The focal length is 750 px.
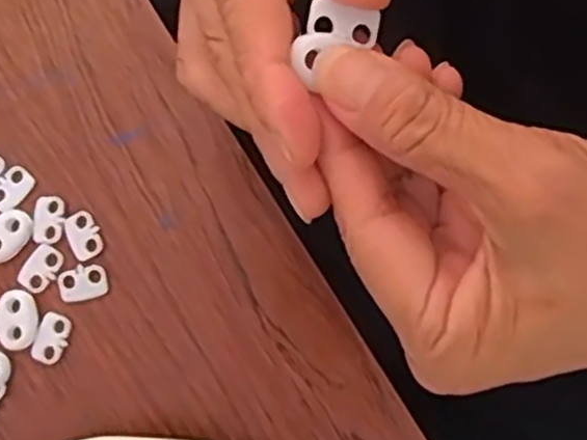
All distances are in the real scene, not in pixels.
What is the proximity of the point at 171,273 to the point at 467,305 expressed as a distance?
0.462ft

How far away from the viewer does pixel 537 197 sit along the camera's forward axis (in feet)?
0.534

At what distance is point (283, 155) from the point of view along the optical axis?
184mm

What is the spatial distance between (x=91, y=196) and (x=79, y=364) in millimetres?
65

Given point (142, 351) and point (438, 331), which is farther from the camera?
point (142, 351)

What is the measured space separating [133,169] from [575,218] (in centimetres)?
18.5

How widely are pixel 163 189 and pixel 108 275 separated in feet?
0.131

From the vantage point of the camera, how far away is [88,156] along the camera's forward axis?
299 millimetres

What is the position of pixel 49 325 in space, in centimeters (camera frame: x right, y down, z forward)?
(-9.5, 4.1, 28.9)

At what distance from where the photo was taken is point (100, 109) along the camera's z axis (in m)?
0.302

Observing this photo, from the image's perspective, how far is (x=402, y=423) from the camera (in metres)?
0.280

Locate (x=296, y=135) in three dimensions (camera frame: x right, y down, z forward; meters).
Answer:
(0.001, -0.021, 0.181)

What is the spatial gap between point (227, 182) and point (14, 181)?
8.6cm

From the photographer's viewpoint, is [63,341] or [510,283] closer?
[510,283]

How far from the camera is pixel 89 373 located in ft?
0.941

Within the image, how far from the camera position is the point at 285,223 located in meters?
0.294

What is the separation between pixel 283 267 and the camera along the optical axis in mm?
291

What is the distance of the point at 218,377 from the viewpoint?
0.286 meters

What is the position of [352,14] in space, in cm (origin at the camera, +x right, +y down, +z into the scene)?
(1.5, -5.3, 18.9)

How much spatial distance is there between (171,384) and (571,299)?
165 millimetres

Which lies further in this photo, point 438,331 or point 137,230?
point 137,230
